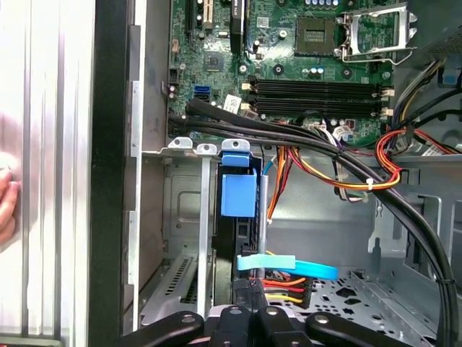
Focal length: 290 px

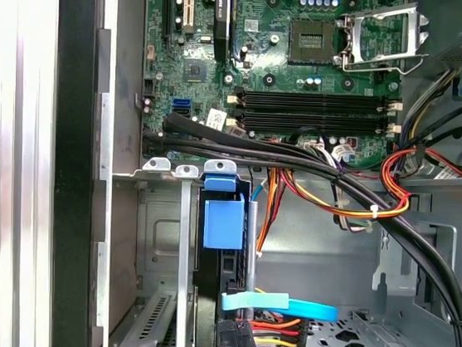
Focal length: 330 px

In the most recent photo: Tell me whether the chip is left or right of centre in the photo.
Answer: Right
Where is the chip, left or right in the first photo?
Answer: Right
